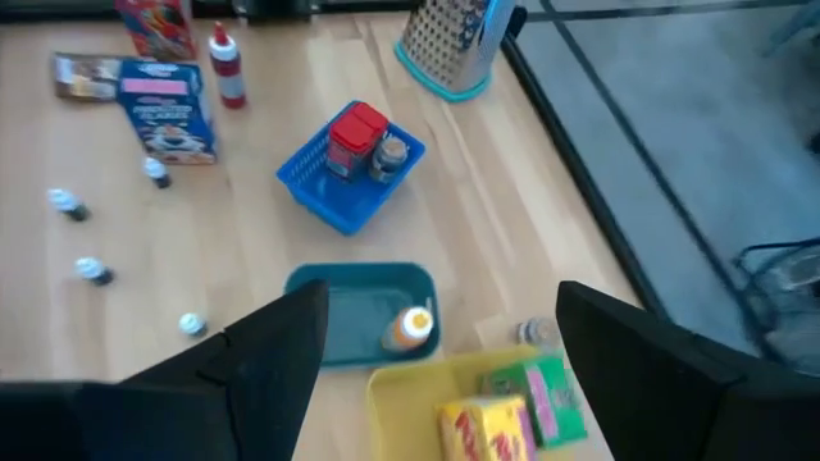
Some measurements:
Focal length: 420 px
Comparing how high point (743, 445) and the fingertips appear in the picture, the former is lower.
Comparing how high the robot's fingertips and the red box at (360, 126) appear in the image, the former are lower.
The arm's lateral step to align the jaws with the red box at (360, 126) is 2.6 inches to the left.
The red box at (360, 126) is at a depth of 19.0 inches.
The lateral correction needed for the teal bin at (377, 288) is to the left.
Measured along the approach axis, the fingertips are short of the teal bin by 13.2 inches.
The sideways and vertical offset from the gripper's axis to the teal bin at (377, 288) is 1.9 inches to the left and 7.1 inches down.
